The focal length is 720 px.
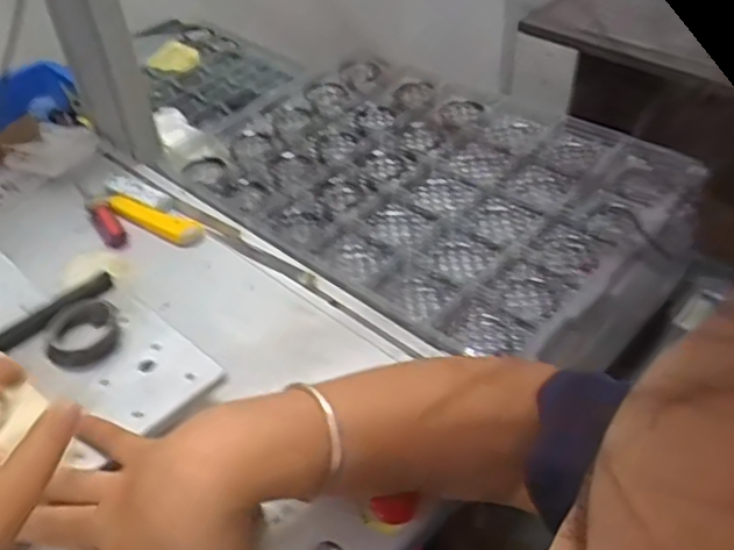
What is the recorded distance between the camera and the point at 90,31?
66.0 centimetres

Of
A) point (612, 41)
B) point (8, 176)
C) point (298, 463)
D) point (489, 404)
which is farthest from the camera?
point (612, 41)

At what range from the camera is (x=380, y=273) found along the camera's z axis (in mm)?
603

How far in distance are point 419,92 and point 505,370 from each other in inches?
16.95

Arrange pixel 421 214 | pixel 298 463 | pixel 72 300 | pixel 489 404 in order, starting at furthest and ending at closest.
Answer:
pixel 421 214
pixel 72 300
pixel 489 404
pixel 298 463

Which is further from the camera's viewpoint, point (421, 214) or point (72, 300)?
point (421, 214)

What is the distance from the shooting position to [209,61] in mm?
1200

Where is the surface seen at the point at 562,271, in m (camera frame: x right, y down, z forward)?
(0.156, -0.003, 0.577)

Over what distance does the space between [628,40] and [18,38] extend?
98.9 centimetres

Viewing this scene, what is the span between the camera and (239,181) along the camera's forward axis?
706 mm

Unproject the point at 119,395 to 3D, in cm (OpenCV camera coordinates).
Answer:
(-15.7, 7.7, 46.0)

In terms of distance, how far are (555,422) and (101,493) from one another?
254 mm

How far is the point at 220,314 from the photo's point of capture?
1.880ft

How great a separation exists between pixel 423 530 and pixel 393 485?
5.6cm

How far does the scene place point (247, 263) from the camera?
60.9 centimetres

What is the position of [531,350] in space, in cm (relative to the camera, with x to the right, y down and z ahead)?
(12.0, 5.5, 52.8)

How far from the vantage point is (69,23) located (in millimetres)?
674

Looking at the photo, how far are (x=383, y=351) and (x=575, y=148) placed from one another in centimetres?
30.1

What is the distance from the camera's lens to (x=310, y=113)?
2.610 ft

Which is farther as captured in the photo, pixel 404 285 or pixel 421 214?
pixel 421 214

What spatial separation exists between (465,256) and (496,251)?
0.083 feet

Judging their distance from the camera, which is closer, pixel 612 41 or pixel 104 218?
pixel 104 218

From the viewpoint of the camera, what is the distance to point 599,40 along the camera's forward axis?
51.74 inches
